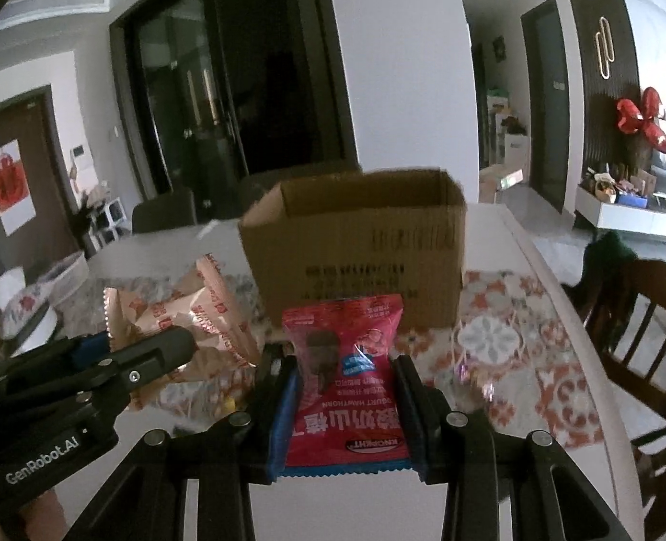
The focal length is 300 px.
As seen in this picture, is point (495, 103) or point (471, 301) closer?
point (471, 301)

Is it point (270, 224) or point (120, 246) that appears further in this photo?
point (120, 246)

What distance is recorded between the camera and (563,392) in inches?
8.13

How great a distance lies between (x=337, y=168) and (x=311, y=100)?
97.9 centimetres

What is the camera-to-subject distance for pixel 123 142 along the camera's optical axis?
1577 millimetres

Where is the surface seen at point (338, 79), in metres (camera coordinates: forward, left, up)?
(1.178, -0.012, 0.896)

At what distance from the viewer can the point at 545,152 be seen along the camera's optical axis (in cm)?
242.0

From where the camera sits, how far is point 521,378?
0.238 metres

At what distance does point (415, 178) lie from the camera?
0.369m

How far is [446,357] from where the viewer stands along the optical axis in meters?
0.286

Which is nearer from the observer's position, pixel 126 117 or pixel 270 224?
pixel 270 224

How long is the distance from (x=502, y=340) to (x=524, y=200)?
2.931 metres

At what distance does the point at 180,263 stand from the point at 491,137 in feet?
12.440

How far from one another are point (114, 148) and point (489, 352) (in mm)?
2454

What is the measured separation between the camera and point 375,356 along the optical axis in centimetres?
10.6

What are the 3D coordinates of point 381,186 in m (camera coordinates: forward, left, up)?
(0.385, -0.064, 0.115)

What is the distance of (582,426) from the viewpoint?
16.8 centimetres

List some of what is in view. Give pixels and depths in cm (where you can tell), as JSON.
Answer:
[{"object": "tan packet", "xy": [184, 308]}, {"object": "wooden chair", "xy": [654, 337]}, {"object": "red yogurt hawthorn packet", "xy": [343, 380], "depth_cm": 10.0}, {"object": "open cardboard box", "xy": [357, 251], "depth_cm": 28.4}]
